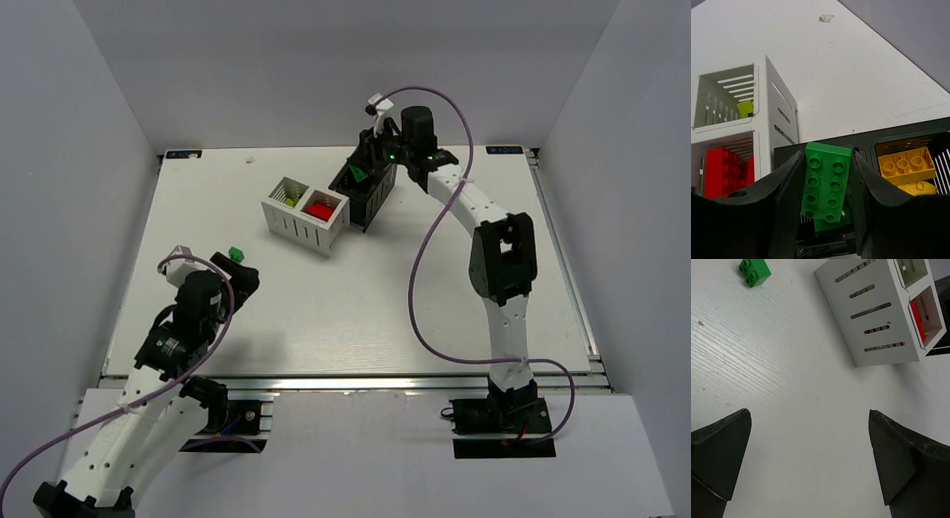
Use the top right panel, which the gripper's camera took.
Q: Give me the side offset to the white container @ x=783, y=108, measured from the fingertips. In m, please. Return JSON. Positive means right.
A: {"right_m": -0.070}
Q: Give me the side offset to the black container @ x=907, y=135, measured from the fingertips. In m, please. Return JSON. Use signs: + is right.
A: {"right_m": 0.075}
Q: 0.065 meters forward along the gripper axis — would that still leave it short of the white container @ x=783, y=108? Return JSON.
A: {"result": true}
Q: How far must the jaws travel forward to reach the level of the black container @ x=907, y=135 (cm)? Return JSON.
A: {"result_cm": 4.8}
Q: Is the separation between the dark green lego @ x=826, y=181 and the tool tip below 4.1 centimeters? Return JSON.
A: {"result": true}
